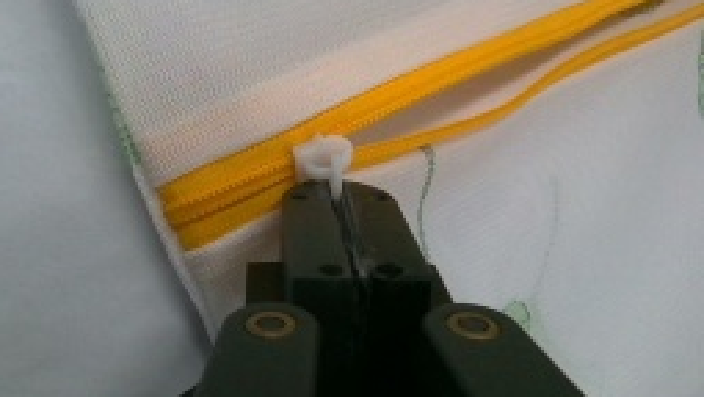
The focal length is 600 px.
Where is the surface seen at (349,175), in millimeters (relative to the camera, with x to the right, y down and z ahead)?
(-1, -5, 133)

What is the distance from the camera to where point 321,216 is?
99 millimetres

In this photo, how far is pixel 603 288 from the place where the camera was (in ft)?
0.62

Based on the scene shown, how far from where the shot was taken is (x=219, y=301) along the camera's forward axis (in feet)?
0.35

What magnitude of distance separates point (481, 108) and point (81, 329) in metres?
0.12

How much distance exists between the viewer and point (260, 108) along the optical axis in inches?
4.55

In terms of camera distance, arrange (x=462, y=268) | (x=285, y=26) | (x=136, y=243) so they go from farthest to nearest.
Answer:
(x=462, y=268) → (x=285, y=26) → (x=136, y=243)

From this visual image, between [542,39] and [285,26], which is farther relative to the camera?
[542,39]

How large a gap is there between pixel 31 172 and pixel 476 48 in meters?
0.11

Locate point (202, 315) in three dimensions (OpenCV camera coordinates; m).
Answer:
(-0.027, 0.021, 0.105)

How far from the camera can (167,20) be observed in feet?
0.34

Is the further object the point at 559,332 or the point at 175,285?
the point at 559,332

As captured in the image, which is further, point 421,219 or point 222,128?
point 421,219

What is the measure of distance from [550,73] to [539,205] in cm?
3.9

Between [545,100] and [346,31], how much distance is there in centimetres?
7.4

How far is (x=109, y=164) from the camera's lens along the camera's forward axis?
9.6 cm

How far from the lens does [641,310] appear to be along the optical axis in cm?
19.8

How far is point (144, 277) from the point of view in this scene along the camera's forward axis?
0.320 ft

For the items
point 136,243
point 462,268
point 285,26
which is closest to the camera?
point 136,243

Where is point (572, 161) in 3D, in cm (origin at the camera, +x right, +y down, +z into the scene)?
(6.4, -1.1, 18.5)

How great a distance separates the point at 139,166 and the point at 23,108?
26mm

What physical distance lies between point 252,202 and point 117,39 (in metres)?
0.04

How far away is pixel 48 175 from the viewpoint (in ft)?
0.33
